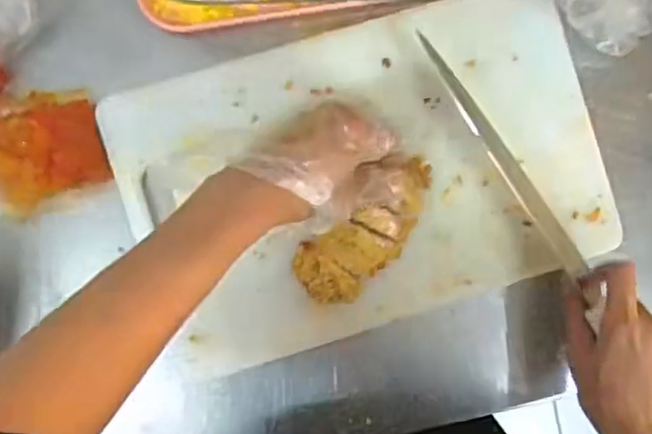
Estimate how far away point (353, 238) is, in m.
0.483
